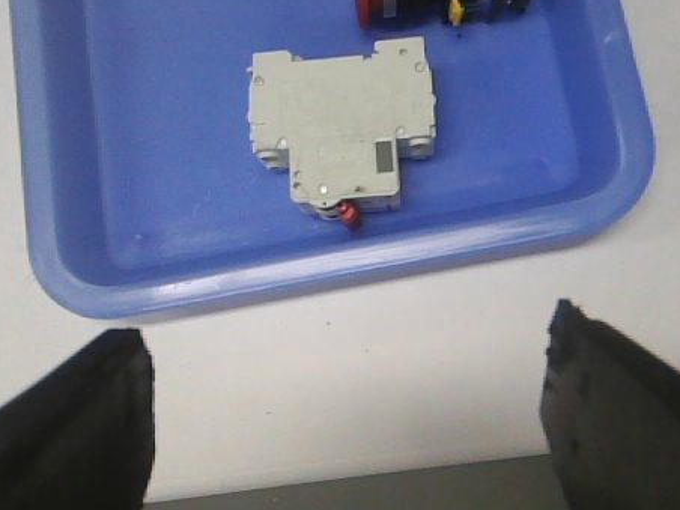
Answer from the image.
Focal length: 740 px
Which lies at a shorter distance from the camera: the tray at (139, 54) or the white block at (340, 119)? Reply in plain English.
Looks like the white block.
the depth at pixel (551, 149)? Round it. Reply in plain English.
33 cm from the camera.
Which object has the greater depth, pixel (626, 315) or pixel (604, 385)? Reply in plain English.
Pixel (626, 315).
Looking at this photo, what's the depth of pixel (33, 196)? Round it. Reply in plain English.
About 32 cm from the camera.
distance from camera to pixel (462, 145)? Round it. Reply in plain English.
It's roughly 33 cm from the lens.
